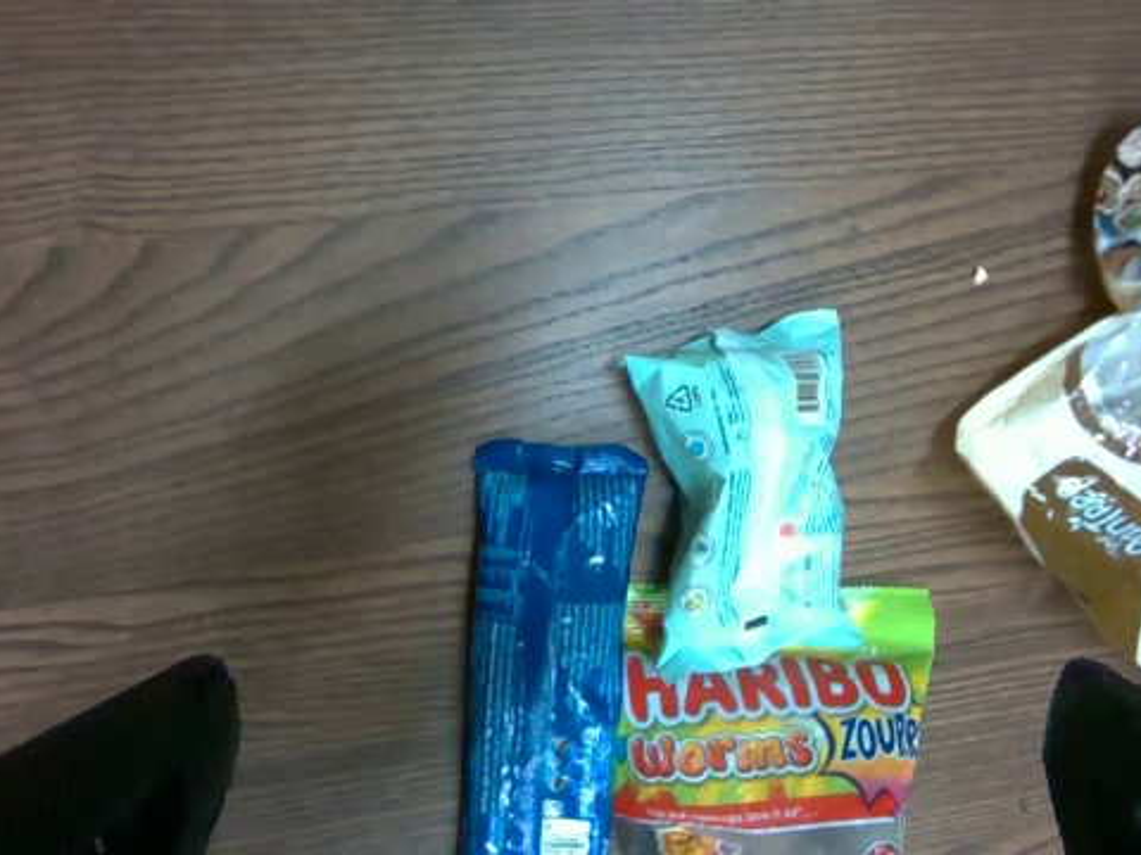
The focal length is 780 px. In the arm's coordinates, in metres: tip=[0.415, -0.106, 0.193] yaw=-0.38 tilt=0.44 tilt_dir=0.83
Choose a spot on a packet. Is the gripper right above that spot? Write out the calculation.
Packet: at (766, 756)
Going straight down, the gripper lands at: (542, 503)
Gap right in the image ~ 0.076 m
Gap up in the image ~ -0.086 m
Image right, in the arm's axes = (cos(yaw), sin(yaw)) = (cos(-0.38), sin(-0.38)) = (0.929, -0.371)
Image up, in the arm's axes = (-sin(yaw), cos(yaw)) = (0.371, 0.929)
Move = gap right * image right + gap up * image up = 0.076 * (0.929, -0.371) + (-0.086) * (0.371, 0.929) = (0.039, -0.108) m
Goal = tip + move = (0.415, -0.106) + (0.039, -0.108) = (0.454, -0.214) m
Length of the move = sqrt(0.039**2 + (-0.108)**2) = 0.115 m
Lined up (within 0.02 m)? 0.115 >= 0.02, so no
